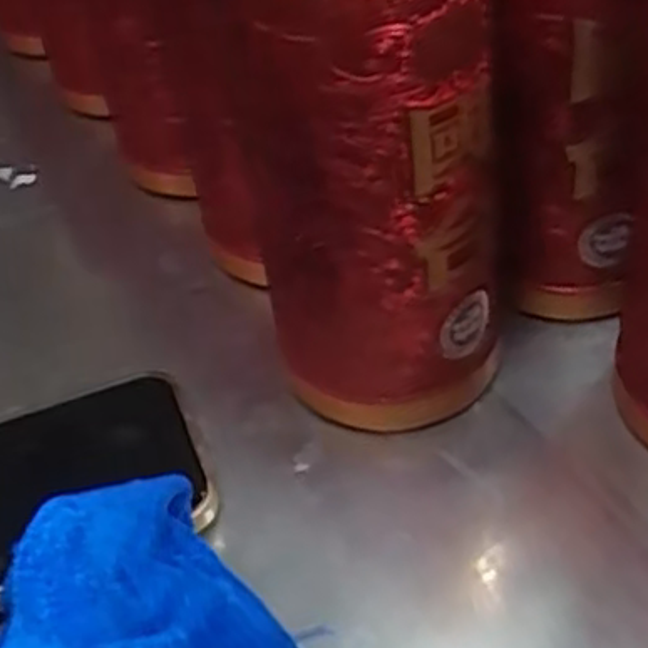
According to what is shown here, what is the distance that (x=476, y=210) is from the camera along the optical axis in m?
0.319

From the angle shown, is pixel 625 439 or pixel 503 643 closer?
pixel 503 643

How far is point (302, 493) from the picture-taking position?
0.354 m

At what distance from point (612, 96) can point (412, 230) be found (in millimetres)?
85

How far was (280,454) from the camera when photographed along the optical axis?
36.6 centimetres

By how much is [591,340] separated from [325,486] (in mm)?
122

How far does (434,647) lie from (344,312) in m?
0.107

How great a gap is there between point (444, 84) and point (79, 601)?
17.7 centimetres

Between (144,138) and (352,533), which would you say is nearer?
(352,533)

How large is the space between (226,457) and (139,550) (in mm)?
78

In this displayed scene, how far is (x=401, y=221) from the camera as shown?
304mm

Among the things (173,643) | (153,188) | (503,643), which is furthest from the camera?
(153,188)

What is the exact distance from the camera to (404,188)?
29.8cm

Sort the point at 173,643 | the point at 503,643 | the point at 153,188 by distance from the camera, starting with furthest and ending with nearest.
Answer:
the point at 153,188 > the point at 503,643 > the point at 173,643

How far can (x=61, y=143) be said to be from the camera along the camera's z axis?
1.912 ft

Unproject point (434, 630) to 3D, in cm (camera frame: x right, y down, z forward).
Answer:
(3.4, 9.2, 30.8)

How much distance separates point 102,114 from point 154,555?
333 millimetres

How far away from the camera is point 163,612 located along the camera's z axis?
0.278 m

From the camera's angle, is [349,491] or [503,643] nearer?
[503,643]

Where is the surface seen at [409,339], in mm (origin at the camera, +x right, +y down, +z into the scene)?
(29, 5, 335)

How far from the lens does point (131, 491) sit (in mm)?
311

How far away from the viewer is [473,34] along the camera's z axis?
284mm

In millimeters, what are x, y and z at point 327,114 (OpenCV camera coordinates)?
(1, -60, 282)
